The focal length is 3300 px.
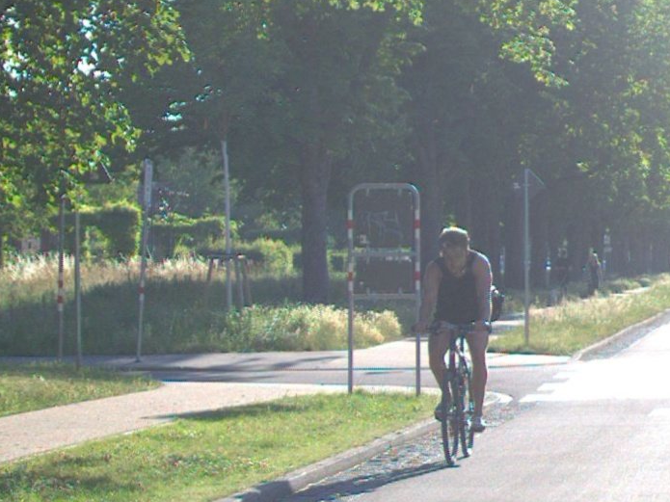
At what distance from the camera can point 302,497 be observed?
20.7 meters

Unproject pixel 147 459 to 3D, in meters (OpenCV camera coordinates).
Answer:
(-1.28, 1.41, 22.62)

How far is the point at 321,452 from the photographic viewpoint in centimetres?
2443

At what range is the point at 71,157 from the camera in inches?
1385

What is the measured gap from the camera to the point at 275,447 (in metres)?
24.8

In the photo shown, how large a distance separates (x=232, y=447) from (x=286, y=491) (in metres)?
2.88

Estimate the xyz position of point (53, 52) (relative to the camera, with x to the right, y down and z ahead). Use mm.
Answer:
(-3195, -2239, 37811)

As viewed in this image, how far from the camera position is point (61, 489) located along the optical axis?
1957cm

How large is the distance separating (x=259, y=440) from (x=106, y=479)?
16.1 feet

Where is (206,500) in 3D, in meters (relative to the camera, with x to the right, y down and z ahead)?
(-0.74, 1.43, 19.04)

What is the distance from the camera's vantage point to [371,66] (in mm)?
64743

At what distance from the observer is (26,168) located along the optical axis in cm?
3580

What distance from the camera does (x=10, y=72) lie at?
119 ft

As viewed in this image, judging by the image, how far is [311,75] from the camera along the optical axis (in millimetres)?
65835
